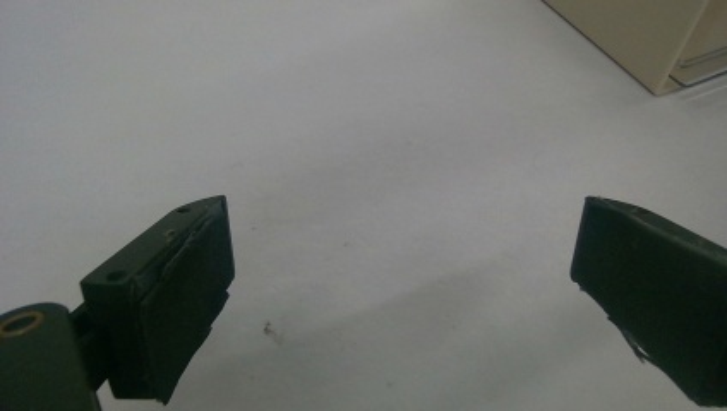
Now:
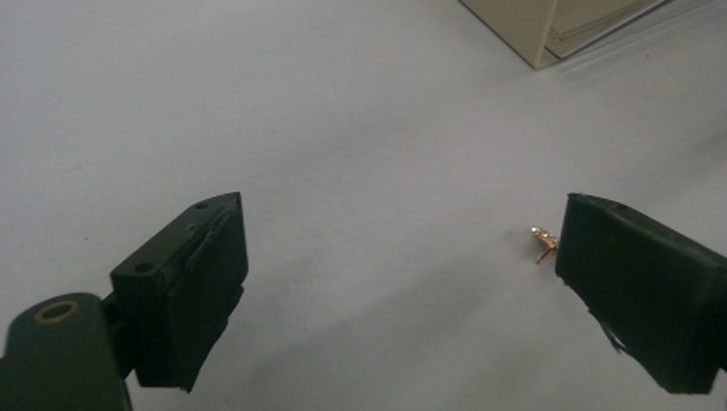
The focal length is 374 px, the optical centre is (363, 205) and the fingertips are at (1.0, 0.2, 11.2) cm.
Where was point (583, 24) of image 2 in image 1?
[710, 51]
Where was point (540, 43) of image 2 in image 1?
[667, 70]
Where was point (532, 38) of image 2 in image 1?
[657, 65]
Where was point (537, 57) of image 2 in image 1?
[660, 83]
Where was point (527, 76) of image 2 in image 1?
[644, 102]
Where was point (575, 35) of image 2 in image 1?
[701, 62]
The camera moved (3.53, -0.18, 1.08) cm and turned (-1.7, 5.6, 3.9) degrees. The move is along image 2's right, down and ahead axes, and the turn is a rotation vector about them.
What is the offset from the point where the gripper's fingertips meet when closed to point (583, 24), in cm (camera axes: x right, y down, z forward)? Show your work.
Same point in image 1: (710, 51)
Lens distortion: small
With the camera's turn undone = (710, 51) rotated by (1.7, -5.6, -3.9) degrees = (641, 30)
Disparity in x = 641 - 583 = 58 px
Pixels from centre = 641 - 363 = 278 px
Depth = (focal length × move right - pixels from centre × move ahead) / disparity = (374 × 3.53 - 278 × 1.08) / 58 = (1320.22 - 300.24) / 58 = 1019.98 / 58 = 17.6 cm
Right of the camera ≈ 10.5 cm
Down from the camera ≈ -8.6 cm
Offset = (right, down, depth) - fingertips = (10.5, -8.6, 17.6) - (1.0, 0.2, 11.2) = (9.5, -8.8, 6.4) cm
If I closed now, would that point be between the fingertips? no
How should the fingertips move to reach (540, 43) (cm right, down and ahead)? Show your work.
Same point in image 1: (667, 70)
Lens distortion: small
With the camera's turn undone = (667, 70) rotated by (1.7, -5.6, -3.9) degrees = (604, 49)
Disparity in x = 604 - 540 = 64 px
Pixels from centre = 604 - 363 = 241 px
Depth = (focal length × move right - pixels from centre × move ahead) / disparity = (374 × 3.53 - 241 × 1.08) / 64 = (1320.22 - 260.28) / 64 = 1059.94 / 64 = 16.6 cm
Right of the camera = (x - centre x) × depth / focal length = (540 - 363) × 16.6 / 374 = 7.9 cm
Down from the camera = (y - centre y) × depth / focal length = (43 - 205) × 16.6 / 374 = -7.2 cm
Offset = (right, down, depth) - fingertips = (7.9, -7.2, 16.6) - (1.0, 0.2, 11.2) = (6.9, -7.4, 5.4) cm
If I closed now, would that point be between the fingertips? no
